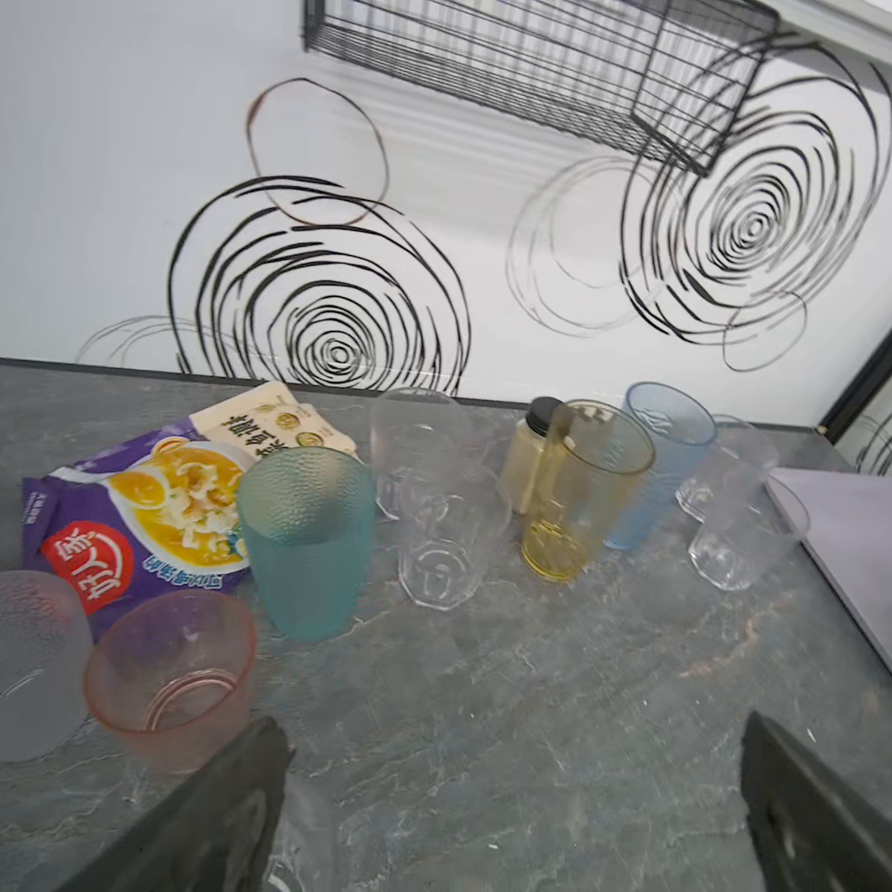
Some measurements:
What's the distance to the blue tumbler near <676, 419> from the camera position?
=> Around 0.438 metres.
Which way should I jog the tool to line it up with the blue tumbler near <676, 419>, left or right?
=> Right, as far as I can tell.
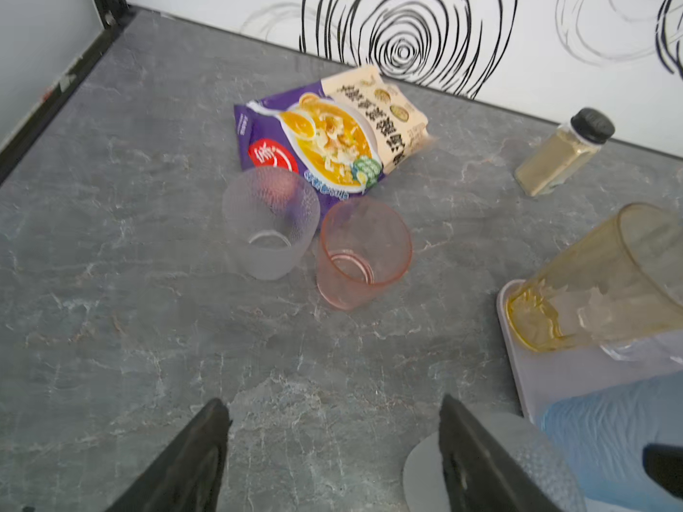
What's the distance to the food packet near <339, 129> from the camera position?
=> Around 0.383 metres.
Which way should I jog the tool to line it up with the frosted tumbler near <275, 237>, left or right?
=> Left, as far as I can tell.
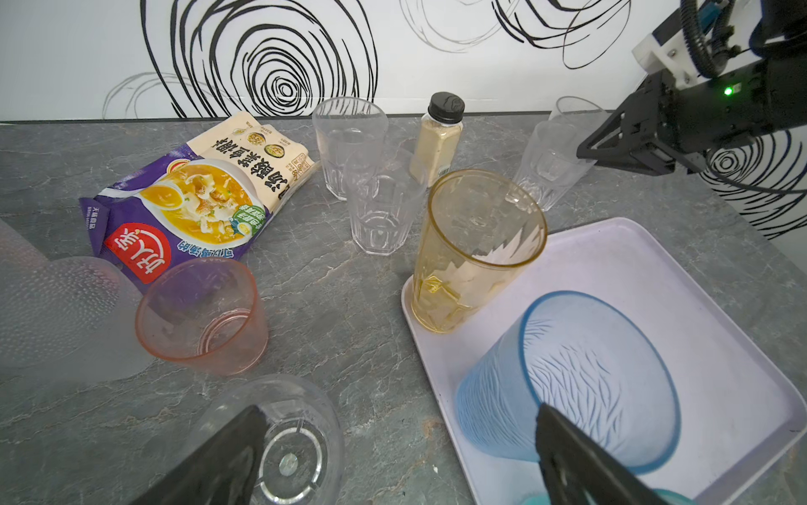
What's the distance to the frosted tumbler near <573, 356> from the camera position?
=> Around 0.198 metres.
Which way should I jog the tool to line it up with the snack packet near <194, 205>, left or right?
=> Left, as far as I can tell.
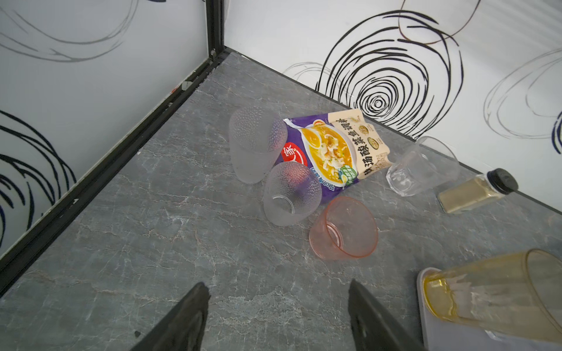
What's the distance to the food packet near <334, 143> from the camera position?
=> Around 0.384 metres.
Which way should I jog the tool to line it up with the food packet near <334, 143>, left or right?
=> Right, as far as I can tell.
